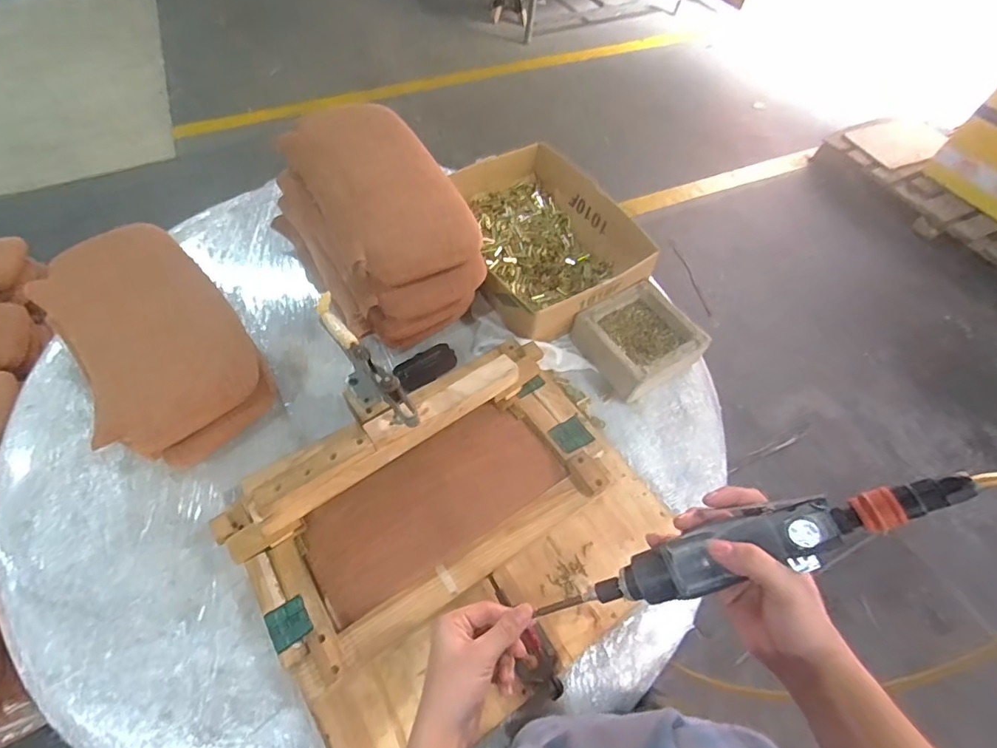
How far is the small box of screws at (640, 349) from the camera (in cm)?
90.9
